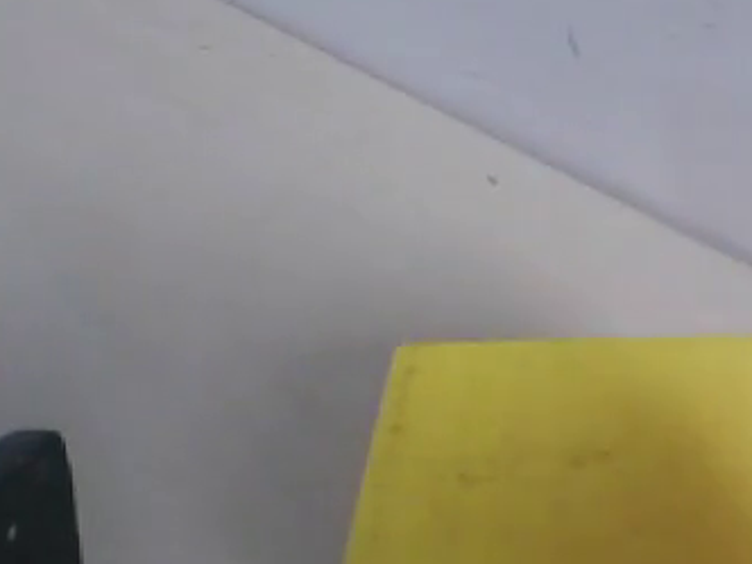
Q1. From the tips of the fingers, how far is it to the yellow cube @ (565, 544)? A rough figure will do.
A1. 1 in

